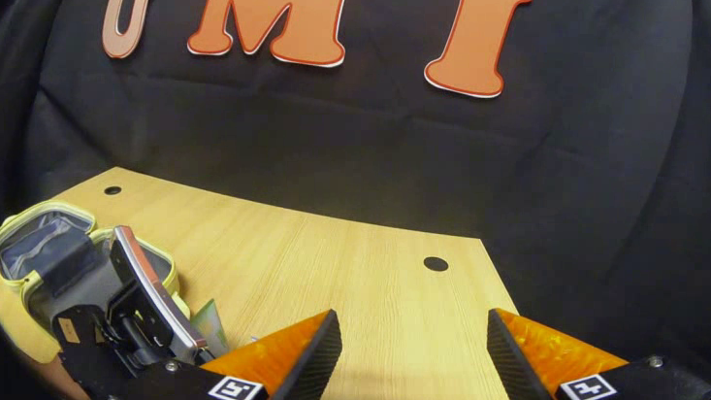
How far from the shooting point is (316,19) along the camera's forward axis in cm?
49.5

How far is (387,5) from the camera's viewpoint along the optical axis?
0.47 metres

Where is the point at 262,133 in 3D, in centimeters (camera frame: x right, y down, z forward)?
(-20.4, -15.6, 63.5)

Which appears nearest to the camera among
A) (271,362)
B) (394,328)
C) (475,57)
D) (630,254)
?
(271,362)

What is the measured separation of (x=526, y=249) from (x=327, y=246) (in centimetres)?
50.6

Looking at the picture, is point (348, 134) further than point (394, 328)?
Yes

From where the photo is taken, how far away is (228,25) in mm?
513

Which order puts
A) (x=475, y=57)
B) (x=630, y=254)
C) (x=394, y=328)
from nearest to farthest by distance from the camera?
(x=394, y=328)
(x=475, y=57)
(x=630, y=254)

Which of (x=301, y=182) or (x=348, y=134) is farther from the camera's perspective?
(x=301, y=182)

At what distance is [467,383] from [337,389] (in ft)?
0.58

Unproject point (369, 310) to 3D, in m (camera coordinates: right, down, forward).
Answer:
(0.016, 0.203, 0.480)

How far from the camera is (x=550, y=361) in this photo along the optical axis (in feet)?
0.28

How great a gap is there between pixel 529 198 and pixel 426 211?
246mm

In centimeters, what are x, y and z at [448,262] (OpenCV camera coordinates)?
(19.3, 15.3, 62.8)

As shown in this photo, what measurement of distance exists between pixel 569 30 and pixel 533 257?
65.0 cm

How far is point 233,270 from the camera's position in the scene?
0.52 meters

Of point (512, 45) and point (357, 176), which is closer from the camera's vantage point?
point (512, 45)

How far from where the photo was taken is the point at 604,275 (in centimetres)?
64.9

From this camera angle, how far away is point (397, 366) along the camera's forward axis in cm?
37.4

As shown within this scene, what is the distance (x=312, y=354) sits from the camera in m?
0.11

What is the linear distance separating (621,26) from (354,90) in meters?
0.62

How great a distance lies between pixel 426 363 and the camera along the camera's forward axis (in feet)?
1.25

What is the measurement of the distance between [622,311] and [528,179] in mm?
523
